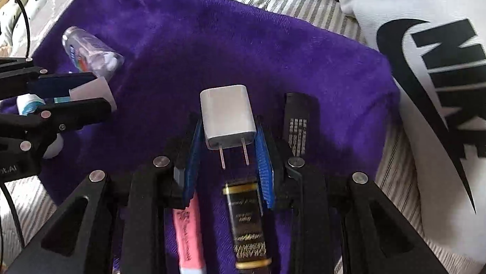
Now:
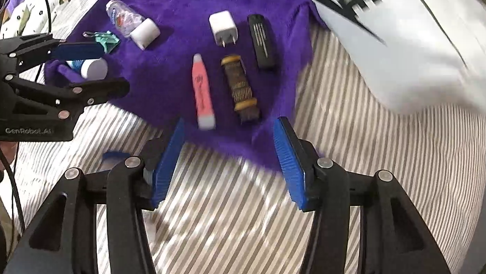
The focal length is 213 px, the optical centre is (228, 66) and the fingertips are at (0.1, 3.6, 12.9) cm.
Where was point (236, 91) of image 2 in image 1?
[242, 244]
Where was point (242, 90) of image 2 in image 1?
[252, 245]
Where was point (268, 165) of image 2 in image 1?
out of view
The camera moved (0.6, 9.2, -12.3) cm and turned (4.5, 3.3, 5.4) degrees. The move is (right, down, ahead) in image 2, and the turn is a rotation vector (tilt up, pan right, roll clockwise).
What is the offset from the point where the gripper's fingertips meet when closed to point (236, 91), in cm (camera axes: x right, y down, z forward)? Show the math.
Same point in image 1: (242, 244)
Lens distortion: too large to triangulate
Depth by eye ≈ 21.3 cm
Right of the camera = (x − centre x) × depth / focal length = (236 − 228) × 21.3 / 213 = 0.8 cm
Down from the camera = (y − centre y) × depth / focal length = (91 − 66) × 21.3 / 213 = 2.5 cm
Offset = (right, down, depth) − fingertips = (0.8, 2.5, 21.3) − (0.1, 3.6, 12.9) = (0.7, -1.1, 8.4) cm
Between the fingers? no
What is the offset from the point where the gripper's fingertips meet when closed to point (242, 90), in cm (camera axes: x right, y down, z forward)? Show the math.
Same point in image 1: (252, 245)
Lens distortion: too large to triangulate
Depth by eye ≈ 21.2 cm
Right of the camera = (x − centre x) × depth / focal length = (242 − 228) × 21.2 / 213 = 1.4 cm
Down from the camera = (y − centre y) × depth / focal length = (90 − 66) × 21.2 / 213 = 2.4 cm
Offset = (right, down, depth) − fingertips = (1.4, 2.4, 21.2) − (0.1, 3.6, 12.9) = (1.3, -1.2, 8.3) cm
Between the fingers? no
